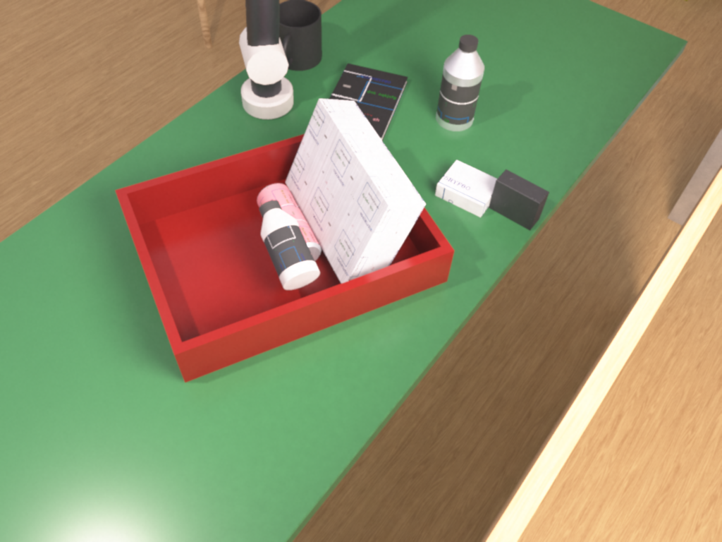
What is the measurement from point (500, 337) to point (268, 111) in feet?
3.334

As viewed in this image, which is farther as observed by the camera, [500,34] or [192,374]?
[500,34]

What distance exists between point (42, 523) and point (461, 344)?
4.196ft

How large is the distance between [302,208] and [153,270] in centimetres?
24.9

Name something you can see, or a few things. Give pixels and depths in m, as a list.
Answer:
- book (371, 94): 1.240 m
- bottle (460, 86): 1.130 m

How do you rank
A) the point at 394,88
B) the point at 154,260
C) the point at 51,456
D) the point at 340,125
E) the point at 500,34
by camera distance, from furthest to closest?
the point at 500,34 → the point at 394,88 → the point at 154,260 → the point at 340,125 → the point at 51,456

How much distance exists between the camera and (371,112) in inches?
47.67

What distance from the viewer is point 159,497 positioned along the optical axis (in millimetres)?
817

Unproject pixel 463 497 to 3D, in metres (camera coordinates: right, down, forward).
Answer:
(0.246, 0.543, 1.646)

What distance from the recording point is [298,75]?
128.3 centimetres

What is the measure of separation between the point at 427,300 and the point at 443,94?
1.266 ft

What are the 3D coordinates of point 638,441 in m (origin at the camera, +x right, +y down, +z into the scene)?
(0.707, 0.434, 1.744)

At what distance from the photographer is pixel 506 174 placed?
106.0cm

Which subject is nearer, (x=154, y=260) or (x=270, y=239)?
(x=270, y=239)

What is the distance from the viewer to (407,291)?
0.987 meters

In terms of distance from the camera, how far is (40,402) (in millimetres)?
883

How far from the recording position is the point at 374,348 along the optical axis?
946 mm

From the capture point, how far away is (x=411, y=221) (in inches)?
36.20
